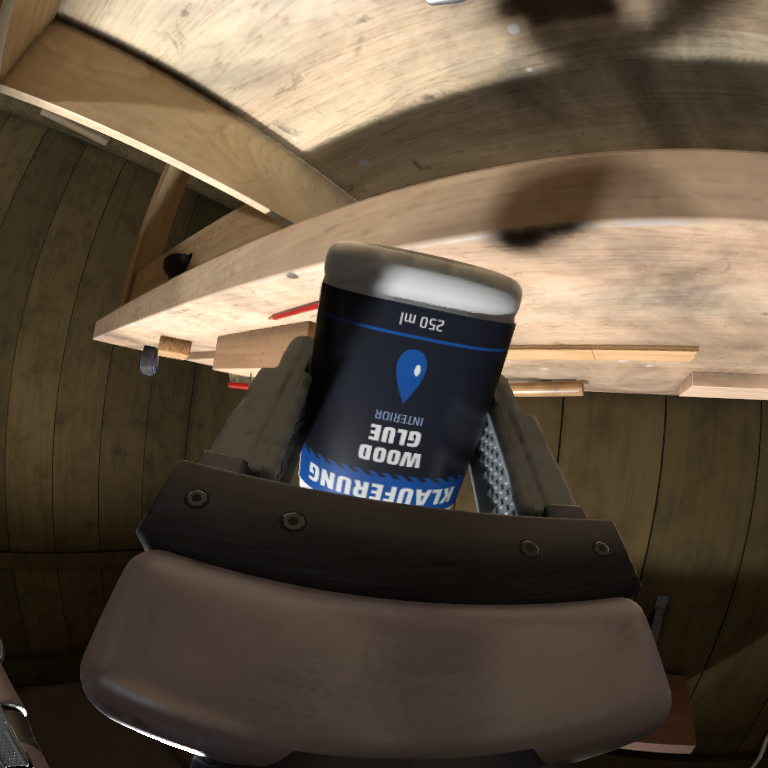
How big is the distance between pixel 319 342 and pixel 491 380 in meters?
0.056

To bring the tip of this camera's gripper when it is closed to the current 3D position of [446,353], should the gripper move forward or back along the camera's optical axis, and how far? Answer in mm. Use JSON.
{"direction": "back", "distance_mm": 45}

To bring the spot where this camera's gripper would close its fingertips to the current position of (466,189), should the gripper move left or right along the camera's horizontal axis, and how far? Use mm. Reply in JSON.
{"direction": "right", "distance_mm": 43}

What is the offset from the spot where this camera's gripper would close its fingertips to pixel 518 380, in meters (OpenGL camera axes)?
(0.243, 0.006, -0.504)

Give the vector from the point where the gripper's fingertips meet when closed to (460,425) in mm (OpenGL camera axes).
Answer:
(20, -14, 34)

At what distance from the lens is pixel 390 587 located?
0.051m

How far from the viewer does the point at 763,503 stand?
42.3 centimetres

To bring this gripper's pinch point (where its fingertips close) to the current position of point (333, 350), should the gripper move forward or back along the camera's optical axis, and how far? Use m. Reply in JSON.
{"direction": "back", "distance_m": 0.041}

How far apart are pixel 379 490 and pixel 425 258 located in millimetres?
79

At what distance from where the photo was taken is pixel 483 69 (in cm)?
20.2

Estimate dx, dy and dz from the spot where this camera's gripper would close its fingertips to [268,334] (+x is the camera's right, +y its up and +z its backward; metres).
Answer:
(-0.153, 0.063, -0.305)

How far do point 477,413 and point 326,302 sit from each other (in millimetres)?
60

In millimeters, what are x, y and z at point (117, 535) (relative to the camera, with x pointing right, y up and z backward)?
(-1173, -667, -1251)

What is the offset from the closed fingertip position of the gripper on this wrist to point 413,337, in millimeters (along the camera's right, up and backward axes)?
(4, 13, 47)

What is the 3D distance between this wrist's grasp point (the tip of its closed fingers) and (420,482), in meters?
0.044

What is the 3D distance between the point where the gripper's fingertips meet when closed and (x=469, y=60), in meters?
0.247

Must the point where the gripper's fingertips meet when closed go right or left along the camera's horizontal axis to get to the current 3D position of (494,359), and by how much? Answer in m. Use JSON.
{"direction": "right", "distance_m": 0.030}

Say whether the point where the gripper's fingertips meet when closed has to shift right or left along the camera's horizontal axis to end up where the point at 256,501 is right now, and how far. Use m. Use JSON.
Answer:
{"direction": "left", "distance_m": 0.027}

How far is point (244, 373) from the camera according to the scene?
0.555 m

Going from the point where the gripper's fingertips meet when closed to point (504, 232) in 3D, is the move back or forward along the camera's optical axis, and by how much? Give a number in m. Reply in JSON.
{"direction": "forward", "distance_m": 0.024}
